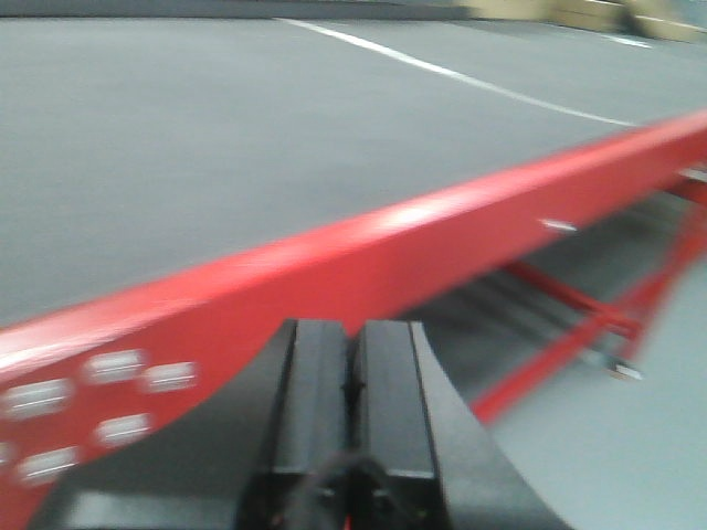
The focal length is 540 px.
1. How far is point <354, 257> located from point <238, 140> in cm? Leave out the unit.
24.0
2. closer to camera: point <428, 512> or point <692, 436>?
point <428, 512>
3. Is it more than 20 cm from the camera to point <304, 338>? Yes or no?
No
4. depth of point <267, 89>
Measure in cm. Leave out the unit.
74.0
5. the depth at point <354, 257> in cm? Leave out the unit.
37.0
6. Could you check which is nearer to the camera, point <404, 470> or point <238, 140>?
point <404, 470>
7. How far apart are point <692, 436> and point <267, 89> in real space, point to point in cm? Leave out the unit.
177.5
